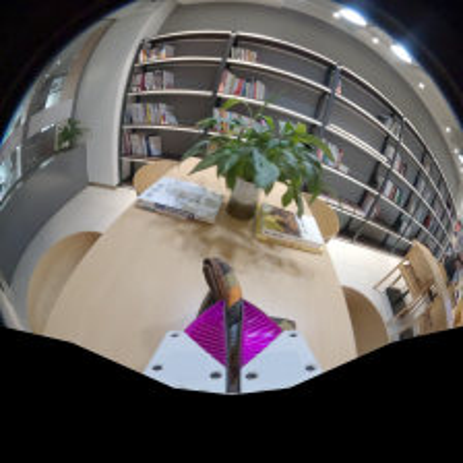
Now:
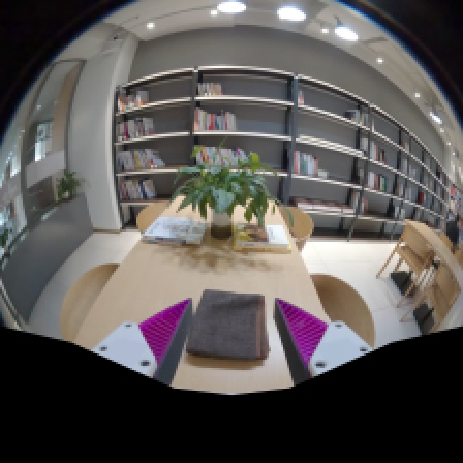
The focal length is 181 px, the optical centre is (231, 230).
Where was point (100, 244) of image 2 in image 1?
[92, 200]
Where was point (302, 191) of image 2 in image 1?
hidden
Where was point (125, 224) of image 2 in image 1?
[122, 180]
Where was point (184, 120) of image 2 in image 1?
[209, 81]
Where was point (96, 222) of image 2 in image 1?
[92, 175]
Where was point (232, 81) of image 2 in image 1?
[269, 53]
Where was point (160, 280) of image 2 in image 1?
[153, 269]
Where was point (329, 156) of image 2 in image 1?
[354, 152]
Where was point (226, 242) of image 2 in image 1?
[246, 226]
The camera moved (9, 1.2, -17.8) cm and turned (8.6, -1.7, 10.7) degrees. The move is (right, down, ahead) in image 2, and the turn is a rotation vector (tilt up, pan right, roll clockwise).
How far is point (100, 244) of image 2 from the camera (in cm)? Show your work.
Match in image 1: (92, 200)
Lens distortion: too large to triangulate
Estimated depth ≈ 194.1 cm
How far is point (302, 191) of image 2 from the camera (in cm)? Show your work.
Match in image 1: hidden, so can't triangulate
Estimated depth ≈ 225.5 cm
